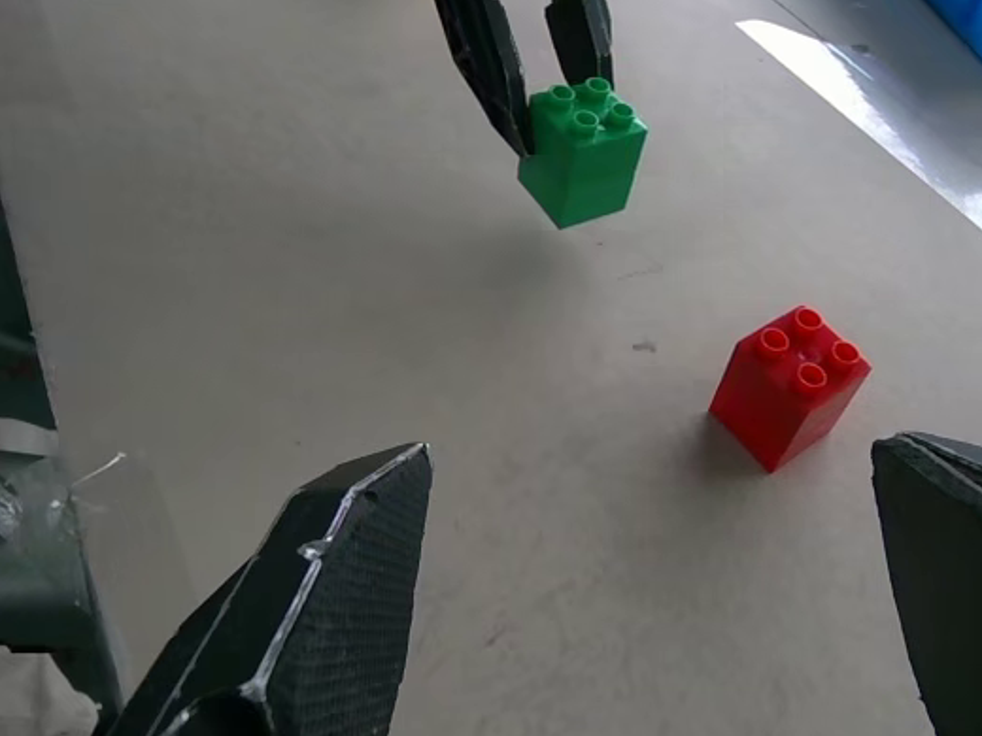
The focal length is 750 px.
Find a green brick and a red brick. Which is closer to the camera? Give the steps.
Green brick: at (582, 151), depth: about 23.4 cm
Red brick: at (792, 382), depth: about 20.8 cm
Depths: 20.8 < 23.4
Answer: red brick
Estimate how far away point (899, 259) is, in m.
0.291
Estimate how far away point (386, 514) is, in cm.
8.5
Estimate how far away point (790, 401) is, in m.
0.209
